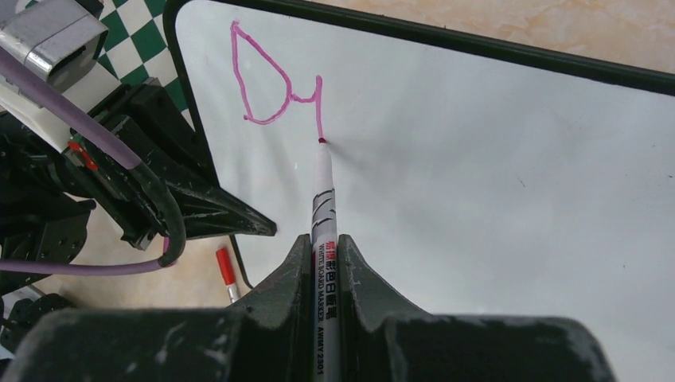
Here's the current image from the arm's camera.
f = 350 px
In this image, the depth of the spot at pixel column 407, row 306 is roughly 0.075 m.
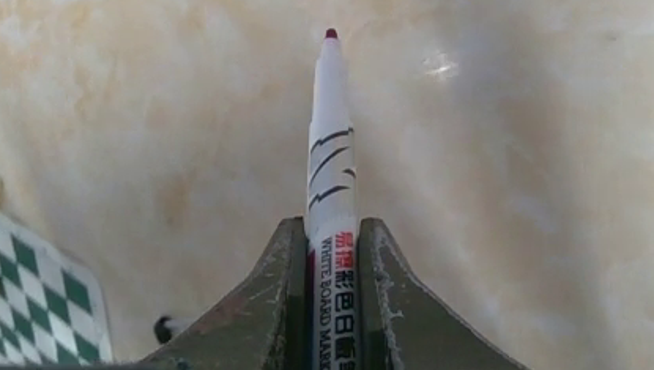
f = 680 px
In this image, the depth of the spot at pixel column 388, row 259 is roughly 0.112 m.
